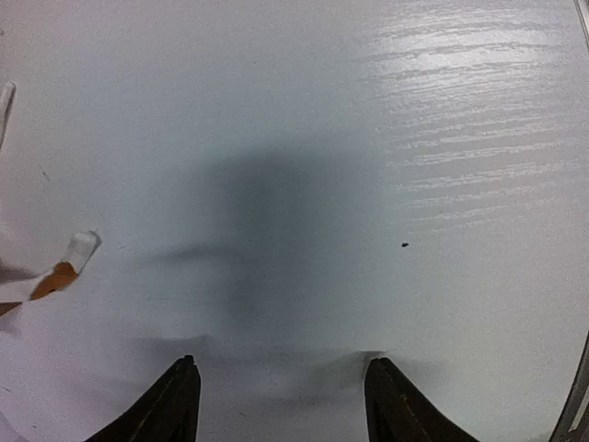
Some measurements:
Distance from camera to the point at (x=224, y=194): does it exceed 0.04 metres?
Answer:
yes
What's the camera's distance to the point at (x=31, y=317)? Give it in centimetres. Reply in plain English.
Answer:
The point at (x=31, y=317) lies at roughly 15.7 centimetres from the camera.
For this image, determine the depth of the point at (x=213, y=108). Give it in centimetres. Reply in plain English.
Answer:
In camera coordinates, the point at (x=213, y=108) has a depth of 9.0 centimetres.
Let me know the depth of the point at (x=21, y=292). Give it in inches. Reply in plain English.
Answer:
The point at (x=21, y=292) appears at a camera distance of 5.9 inches.
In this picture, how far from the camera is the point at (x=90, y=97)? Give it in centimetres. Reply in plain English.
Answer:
The distance from the camera to the point at (x=90, y=97) is 10.0 centimetres.
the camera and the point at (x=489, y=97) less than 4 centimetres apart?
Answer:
no
